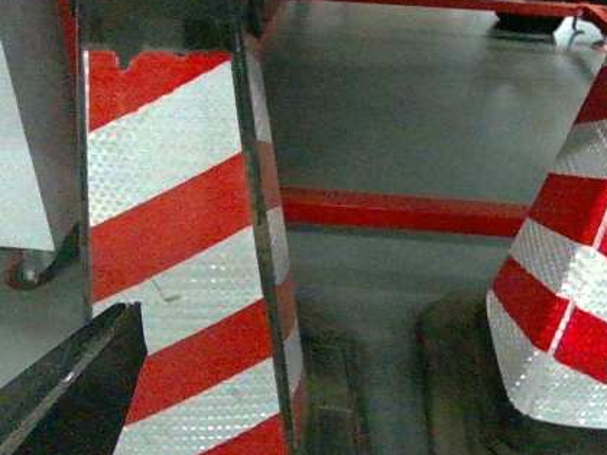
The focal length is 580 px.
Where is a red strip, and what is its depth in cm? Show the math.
Position in the image: (158, 234)
Edges: (92, 267), (246, 190)
Span in pixels = sqrt((246 - 92)**2 + (267 - 190)**2) = 172 px
Actual span ~ 13.5 cm
Depth = focal length * actual span / span in pixels = 580 * 13.5 / 172 = 45.5 cm
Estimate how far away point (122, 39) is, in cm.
37.6
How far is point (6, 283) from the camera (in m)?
0.88
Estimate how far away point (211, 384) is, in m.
0.50
